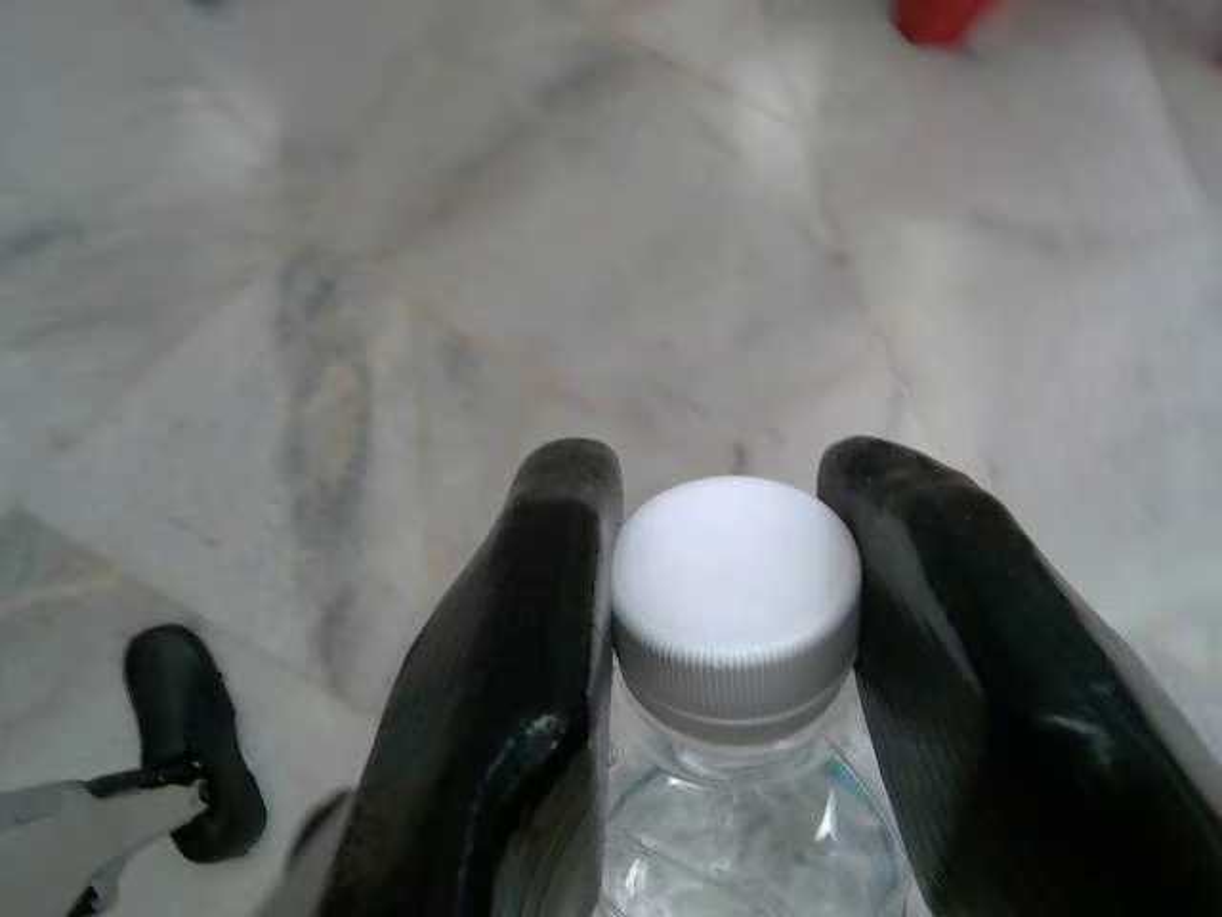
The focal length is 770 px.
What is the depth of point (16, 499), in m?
0.662
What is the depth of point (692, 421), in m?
0.662
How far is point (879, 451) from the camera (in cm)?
8.7
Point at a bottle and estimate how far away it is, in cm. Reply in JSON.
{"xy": [739, 669], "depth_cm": 7.3}
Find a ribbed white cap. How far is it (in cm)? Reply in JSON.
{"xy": [736, 581], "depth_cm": 7.9}
